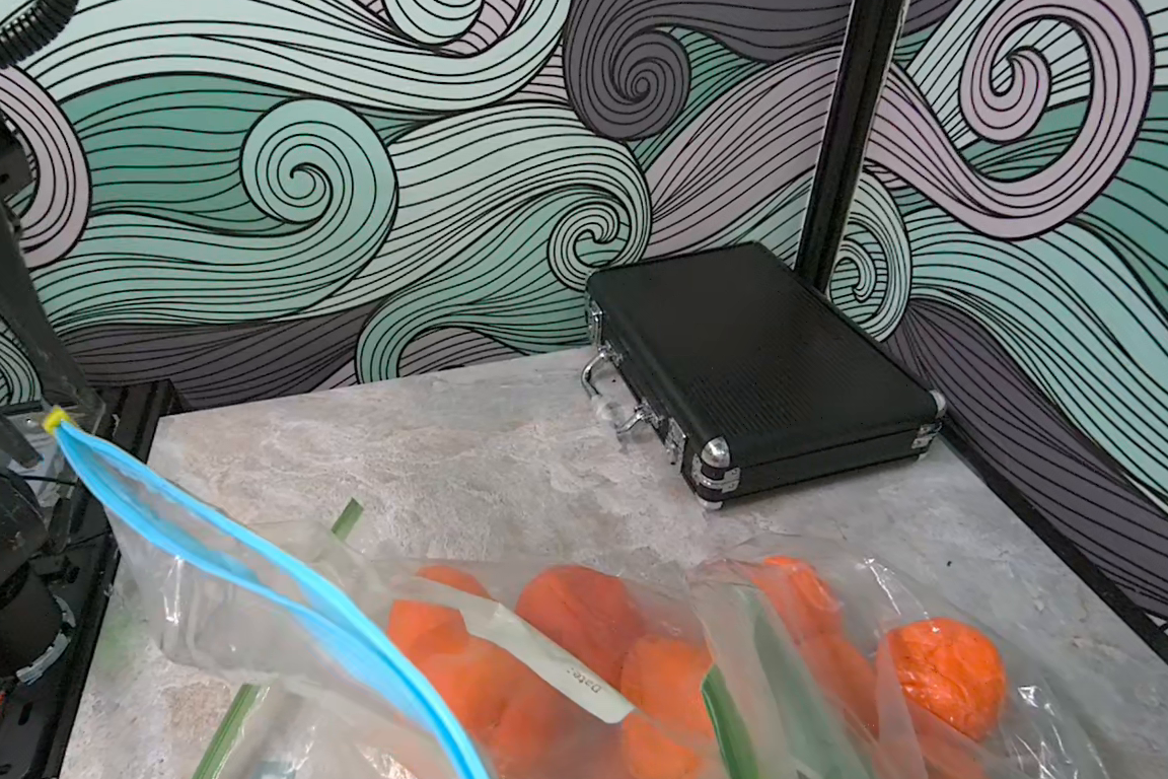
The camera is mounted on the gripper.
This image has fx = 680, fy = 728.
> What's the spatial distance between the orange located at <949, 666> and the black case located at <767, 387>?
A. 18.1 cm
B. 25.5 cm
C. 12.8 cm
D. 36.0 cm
B. 25.5 cm
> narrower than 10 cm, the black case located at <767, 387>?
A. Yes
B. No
B. No
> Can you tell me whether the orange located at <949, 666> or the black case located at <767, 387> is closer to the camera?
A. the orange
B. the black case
A. the orange
